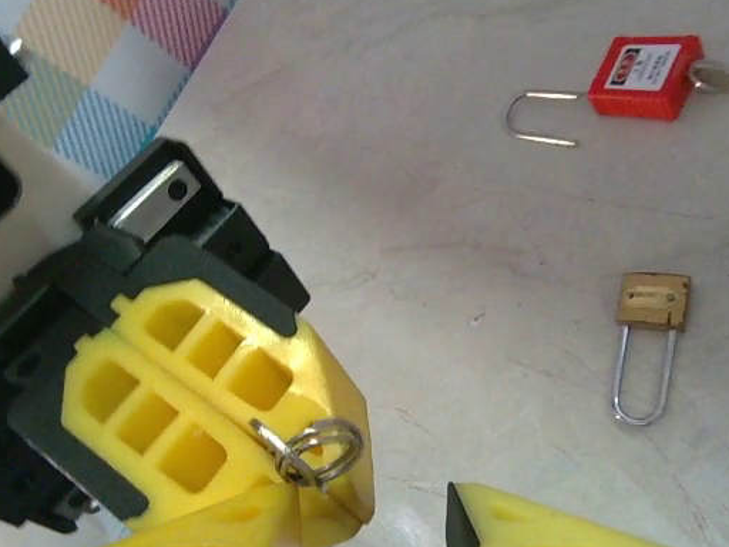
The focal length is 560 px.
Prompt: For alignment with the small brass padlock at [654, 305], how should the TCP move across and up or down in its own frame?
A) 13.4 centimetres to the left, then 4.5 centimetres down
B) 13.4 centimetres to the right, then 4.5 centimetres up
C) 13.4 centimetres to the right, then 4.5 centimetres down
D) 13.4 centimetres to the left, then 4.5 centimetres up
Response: C) 13.4 centimetres to the right, then 4.5 centimetres down

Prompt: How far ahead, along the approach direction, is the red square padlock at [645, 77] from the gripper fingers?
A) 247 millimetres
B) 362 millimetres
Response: A) 247 millimetres

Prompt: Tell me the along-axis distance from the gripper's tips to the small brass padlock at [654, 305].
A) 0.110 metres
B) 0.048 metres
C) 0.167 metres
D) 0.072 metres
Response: C) 0.167 metres

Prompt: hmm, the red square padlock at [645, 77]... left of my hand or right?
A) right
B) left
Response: A) right

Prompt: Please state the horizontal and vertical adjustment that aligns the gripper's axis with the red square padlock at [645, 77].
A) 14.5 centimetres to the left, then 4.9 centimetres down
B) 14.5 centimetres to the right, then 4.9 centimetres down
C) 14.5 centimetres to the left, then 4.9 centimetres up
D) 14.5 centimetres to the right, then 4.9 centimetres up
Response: D) 14.5 centimetres to the right, then 4.9 centimetres up

